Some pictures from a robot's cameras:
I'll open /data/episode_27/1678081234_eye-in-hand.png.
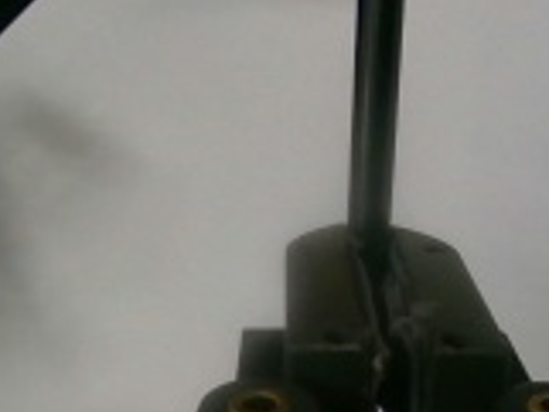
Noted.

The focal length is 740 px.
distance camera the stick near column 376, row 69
Looks like 77 mm.
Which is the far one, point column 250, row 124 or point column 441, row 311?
Point column 250, row 124 lies farther out.
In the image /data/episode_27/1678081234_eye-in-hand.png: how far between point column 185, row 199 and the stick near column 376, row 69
Roughly 244 mm.
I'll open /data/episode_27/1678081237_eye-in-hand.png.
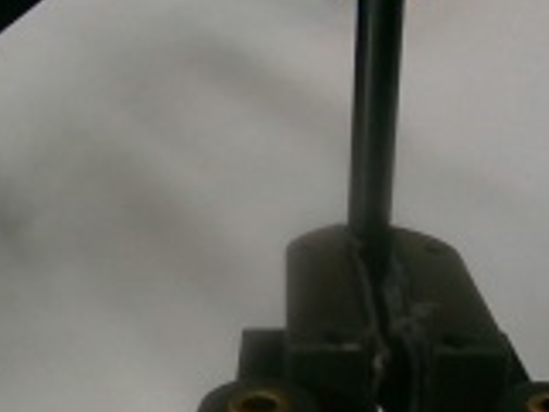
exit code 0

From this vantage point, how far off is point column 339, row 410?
About 77 mm from the camera.
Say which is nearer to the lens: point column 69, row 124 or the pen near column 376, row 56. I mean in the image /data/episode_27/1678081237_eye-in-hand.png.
I'd say the pen near column 376, row 56.
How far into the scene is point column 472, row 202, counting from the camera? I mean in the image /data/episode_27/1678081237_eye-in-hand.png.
Somewhere near 257 mm.
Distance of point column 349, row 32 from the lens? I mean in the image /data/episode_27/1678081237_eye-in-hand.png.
Somewhere near 352 mm.
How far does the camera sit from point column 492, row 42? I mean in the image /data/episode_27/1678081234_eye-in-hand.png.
Its depth is about 273 mm.
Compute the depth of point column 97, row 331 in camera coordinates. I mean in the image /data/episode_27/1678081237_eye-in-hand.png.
That's 297 mm.
